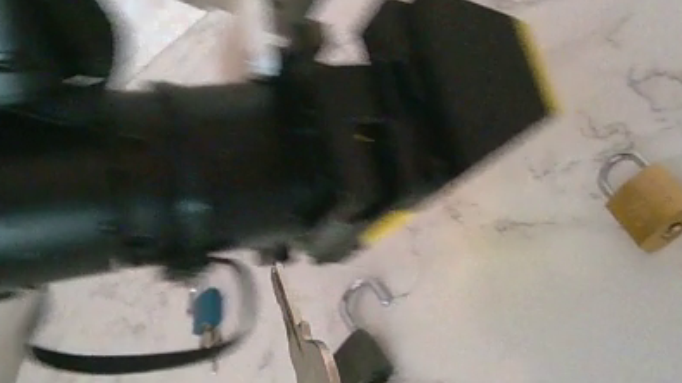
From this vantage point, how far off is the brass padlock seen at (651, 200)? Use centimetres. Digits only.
24.0
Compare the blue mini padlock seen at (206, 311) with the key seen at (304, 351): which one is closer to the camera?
key
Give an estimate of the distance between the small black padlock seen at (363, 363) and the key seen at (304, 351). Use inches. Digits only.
8.9
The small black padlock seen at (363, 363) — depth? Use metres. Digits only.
0.316
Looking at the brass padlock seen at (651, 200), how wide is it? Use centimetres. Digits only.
2.5
